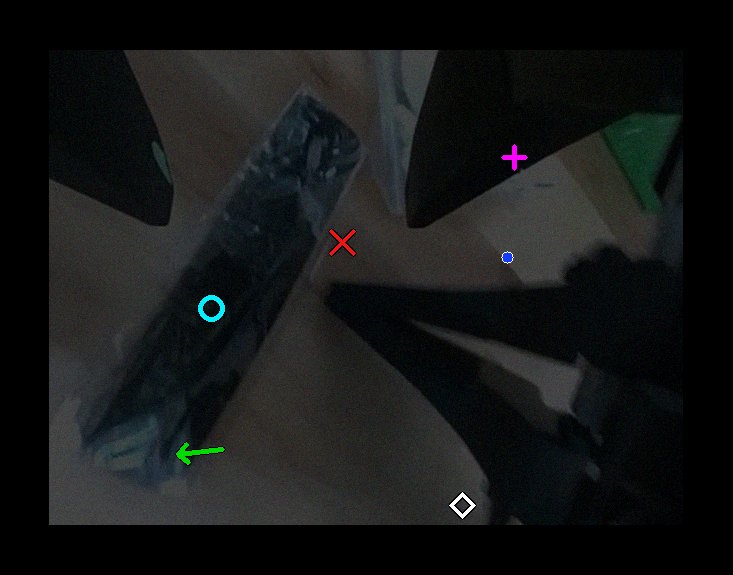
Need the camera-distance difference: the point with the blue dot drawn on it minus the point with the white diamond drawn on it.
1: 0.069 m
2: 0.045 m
2

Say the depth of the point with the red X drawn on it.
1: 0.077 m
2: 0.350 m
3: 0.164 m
3

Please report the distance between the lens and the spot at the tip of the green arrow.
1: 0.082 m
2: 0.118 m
2

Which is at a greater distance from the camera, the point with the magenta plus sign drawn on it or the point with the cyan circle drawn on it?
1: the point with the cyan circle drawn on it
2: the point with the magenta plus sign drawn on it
1

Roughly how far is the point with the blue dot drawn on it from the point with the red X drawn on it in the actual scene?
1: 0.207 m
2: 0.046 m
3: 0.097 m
3

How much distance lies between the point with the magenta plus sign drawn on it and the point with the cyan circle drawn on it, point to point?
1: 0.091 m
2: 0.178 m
1

